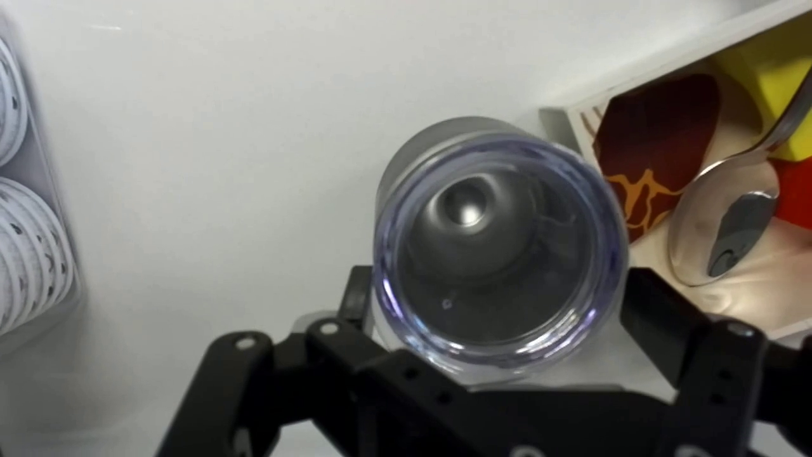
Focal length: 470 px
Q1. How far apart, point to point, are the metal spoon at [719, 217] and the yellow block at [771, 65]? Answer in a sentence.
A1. distance from the metal spoon at [719, 217] to the yellow block at [771, 65] is roughly 7.3 centimeters

